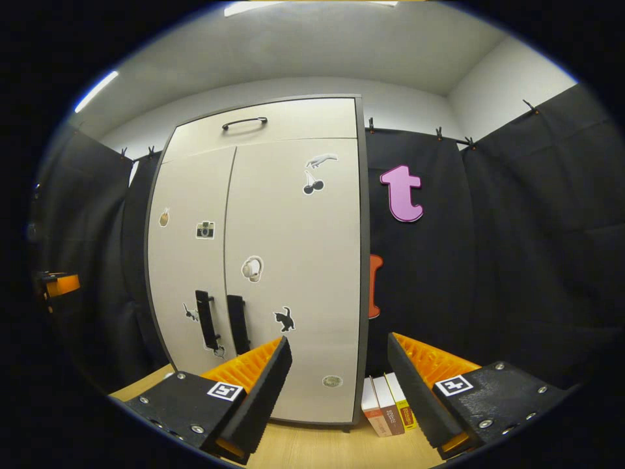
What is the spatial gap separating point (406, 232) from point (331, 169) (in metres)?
0.593

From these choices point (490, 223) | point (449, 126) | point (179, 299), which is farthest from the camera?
point (449, 126)

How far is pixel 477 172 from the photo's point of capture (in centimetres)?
81.6

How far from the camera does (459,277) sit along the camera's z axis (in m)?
0.767

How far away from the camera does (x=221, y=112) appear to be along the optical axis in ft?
1.529

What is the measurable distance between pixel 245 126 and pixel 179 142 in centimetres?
22.3

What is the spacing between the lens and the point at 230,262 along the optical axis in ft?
1.211

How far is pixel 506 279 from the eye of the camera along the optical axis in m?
0.593

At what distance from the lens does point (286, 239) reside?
37.5 cm

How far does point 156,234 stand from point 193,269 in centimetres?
17.1

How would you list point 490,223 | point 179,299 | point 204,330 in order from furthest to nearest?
1. point 490,223
2. point 179,299
3. point 204,330

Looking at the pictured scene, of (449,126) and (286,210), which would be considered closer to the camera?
(286,210)

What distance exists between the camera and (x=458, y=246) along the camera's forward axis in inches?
31.32

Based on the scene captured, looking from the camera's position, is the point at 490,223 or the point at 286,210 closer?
the point at 286,210

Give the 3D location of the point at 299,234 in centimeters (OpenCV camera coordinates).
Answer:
(-2.3, 0.1, 37.6)

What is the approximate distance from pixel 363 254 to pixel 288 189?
0.652ft

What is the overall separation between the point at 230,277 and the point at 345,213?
0.256 meters

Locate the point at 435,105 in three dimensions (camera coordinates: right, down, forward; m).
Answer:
(0.849, -1.081, 1.026)

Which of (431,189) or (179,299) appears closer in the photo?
(179,299)

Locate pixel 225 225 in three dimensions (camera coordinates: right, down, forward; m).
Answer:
(-0.172, -0.022, 0.385)

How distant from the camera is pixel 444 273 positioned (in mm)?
782

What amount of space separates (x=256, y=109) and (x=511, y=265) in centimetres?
114.2

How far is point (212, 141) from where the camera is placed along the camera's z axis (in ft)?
1.444
